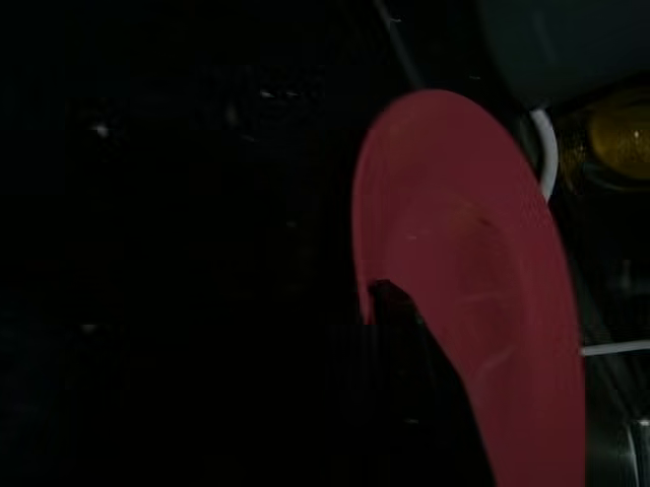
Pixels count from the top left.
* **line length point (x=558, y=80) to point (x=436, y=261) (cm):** 19.5
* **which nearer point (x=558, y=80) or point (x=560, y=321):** point (x=560, y=321)
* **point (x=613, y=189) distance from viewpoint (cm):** 38.7
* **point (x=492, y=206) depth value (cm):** 20.5
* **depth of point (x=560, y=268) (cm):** 22.4
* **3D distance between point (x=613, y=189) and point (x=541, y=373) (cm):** 26.6
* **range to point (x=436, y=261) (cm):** 16.9
